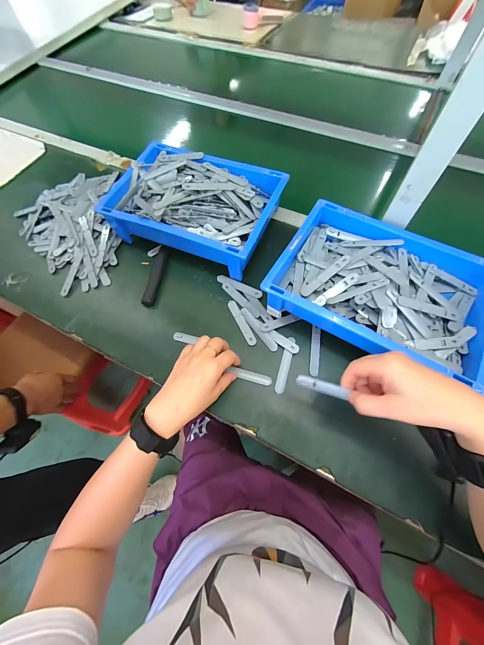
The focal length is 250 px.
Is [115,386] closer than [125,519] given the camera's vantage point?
No

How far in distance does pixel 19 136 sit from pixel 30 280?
0.518 metres

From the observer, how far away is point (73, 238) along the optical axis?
51.6 cm

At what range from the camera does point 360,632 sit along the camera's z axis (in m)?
0.203

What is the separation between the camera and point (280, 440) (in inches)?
14.38

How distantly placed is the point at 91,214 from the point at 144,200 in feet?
0.455

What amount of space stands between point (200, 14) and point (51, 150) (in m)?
0.941

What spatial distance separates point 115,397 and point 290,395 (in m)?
0.894

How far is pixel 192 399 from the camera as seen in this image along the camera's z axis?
1.029ft

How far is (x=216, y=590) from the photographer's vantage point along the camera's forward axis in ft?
0.710

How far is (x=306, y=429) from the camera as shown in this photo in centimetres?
37.0

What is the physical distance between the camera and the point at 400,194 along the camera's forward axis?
389mm

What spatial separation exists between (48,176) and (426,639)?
170.0 cm

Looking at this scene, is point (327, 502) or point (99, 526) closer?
point (99, 526)

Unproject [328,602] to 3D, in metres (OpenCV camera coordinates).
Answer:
(0.076, 0.246, 0.223)

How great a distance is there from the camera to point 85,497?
1.010 ft

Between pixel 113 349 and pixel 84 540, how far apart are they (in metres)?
0.253

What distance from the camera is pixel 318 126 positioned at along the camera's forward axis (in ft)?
2.185

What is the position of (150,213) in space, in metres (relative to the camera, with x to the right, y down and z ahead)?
(-0.162, -0.193, 0.447)

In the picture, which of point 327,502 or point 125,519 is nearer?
point 125,519

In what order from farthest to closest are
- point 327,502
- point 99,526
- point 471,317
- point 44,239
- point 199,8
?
point 199,8 → point 44,239 → point 327,502 → point 471,317 → point 99,526

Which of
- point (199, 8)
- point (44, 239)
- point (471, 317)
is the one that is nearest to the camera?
point (471, 317)

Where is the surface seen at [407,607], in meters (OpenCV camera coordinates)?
(0.542, 0.934, 0.831)
